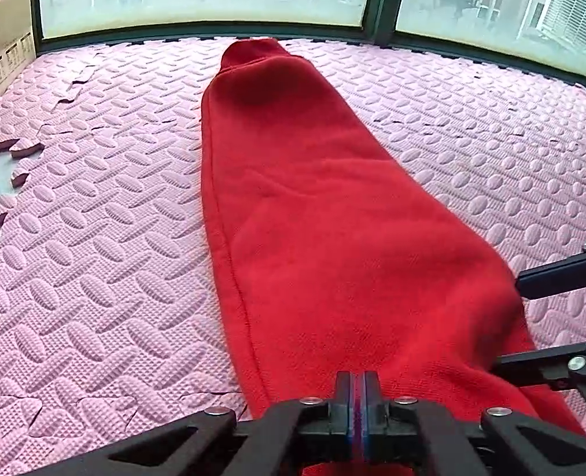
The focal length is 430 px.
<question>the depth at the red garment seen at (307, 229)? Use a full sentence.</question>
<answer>Along the camera's viewing axis, the red garment seen at (307, 229) is 25.2 cm out.</answer>
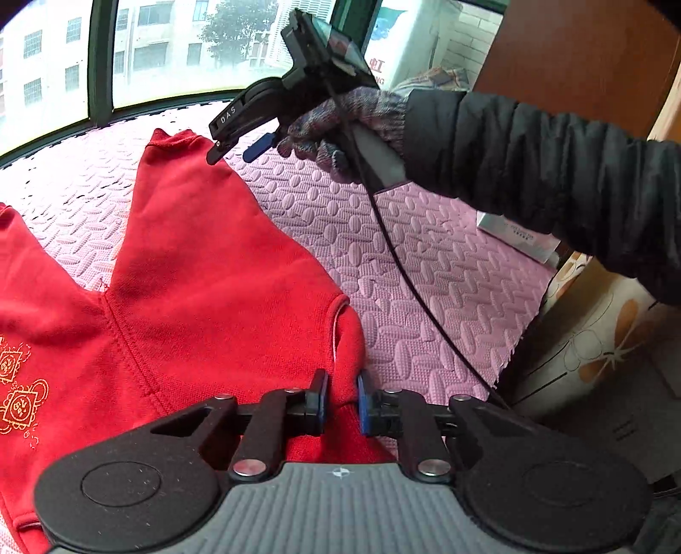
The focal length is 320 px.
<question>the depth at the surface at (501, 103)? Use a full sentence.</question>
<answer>Along the camera's viewing axis, the surface at (501, 103) is 18.7 cm out.</answer>
